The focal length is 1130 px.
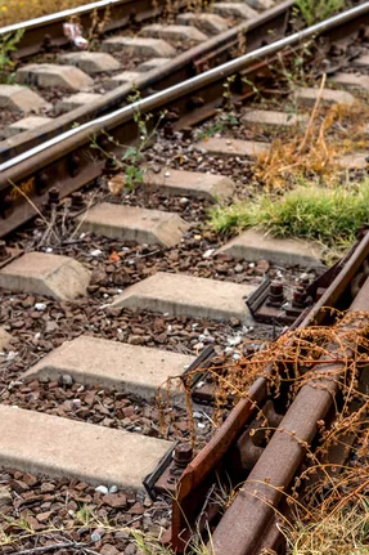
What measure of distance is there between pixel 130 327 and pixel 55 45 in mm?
4622

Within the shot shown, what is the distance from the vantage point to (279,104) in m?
7.76

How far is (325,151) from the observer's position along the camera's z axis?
6467mm

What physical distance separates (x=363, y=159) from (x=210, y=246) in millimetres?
1542

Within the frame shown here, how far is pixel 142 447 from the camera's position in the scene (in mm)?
3780

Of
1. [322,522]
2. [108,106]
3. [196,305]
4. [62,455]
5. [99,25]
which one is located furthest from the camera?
[99,25]

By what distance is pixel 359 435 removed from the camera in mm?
3763

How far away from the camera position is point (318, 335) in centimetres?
389

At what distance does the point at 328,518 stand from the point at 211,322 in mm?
1713

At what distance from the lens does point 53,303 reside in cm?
496

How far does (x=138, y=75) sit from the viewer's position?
801 centimetres

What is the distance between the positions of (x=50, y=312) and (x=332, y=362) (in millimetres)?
1532

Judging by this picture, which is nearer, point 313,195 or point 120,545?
point 120,545

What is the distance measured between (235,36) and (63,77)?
1601 millimetres

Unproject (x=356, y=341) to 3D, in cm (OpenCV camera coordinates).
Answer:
(59, 22, 385)

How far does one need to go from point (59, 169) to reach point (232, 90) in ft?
7.41

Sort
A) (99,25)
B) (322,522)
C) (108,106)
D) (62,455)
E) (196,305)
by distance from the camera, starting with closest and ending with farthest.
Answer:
1. (322,522)
2. (62,455)
3. (196,305)
4. (108,106)
5. (99,25)

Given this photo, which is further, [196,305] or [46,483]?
[196,305]

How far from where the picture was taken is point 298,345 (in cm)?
374

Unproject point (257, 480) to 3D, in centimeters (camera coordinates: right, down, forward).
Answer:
(20, 56, 313)

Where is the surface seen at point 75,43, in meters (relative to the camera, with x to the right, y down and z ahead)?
(-0.86, -1.85, 8.89)

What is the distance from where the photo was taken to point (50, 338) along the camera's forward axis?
4681 mm

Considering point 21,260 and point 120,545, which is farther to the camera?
point 21,260
